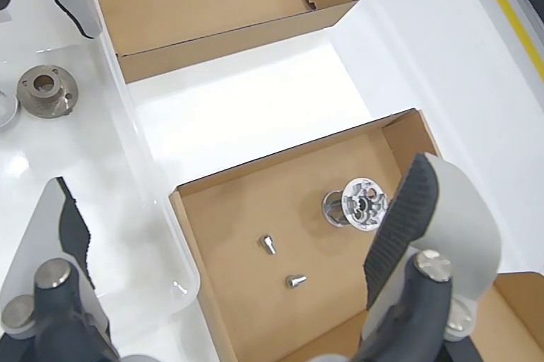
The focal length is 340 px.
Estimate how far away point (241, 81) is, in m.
0.420
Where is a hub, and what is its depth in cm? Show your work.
Position in the image: (47, 92)
Opposite edges: (47, 65), (47, 118)
Apparent span = 118 - 65 = 53 px
Actual span ≈ 5.3 cm
Distance = focal length × actual span / apparent span = 340 × 5.3 / 53 = 34.0 cm
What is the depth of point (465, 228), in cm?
7.9
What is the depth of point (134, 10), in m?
0.397
